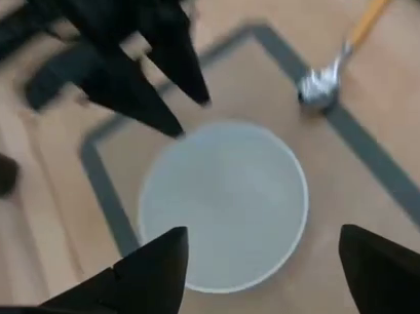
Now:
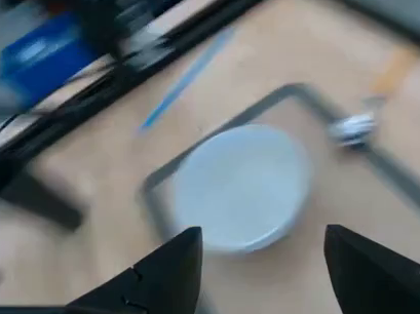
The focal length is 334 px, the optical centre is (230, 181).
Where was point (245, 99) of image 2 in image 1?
[201, 40]
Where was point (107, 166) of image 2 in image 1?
[41, 117]
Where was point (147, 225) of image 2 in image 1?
[90, 190]
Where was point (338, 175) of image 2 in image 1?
[301, 143]
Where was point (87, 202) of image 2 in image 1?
[20, 160]
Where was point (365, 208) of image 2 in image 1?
[327, 183]
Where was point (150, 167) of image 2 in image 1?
[91, 121]
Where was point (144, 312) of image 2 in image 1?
on the gripper
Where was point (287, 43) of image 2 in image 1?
out of view
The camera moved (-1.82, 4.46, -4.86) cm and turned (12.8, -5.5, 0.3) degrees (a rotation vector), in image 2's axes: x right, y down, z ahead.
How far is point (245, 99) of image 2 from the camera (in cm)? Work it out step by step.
Same point in image 1: (201, 40)
Lens distortion: small
Corrected for the turn = (201, 40) rotated by (-12.8, 5.5, -0.3) degrees = (234, 122)
Shift in y = 122 - 99 = 23 px
Pixels from centre = 122 - 181 = -59 px
Depth = (focal length · move down - pixels from centre · move ahead) / shift = (334 · 4.46 - (-59) · (-4.86)) / 23 = (1489.64 - 286.74) / 23 = 1202.9 / 23 = 52.3 cm
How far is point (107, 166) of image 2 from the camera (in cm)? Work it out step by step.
Same point in image 1: (41, 117)
Lens distortion: small
Corrected for the turn = (41, 117) rotated by (-12.8, 5.5, -0.3) degrees = (84, 194)
Shift in y = 194 - 166 = 28 px
Pixels from centre = 194 - 181 = 13 px
Depth = (focal length · move down - pixels from centre · move ahead) / shift = (334 · 4.46 - 13 · (-4.86)) / 28 = (1489.64 - (-63.18)) / 28 = 1552.82 / 28 = 55.5 cm
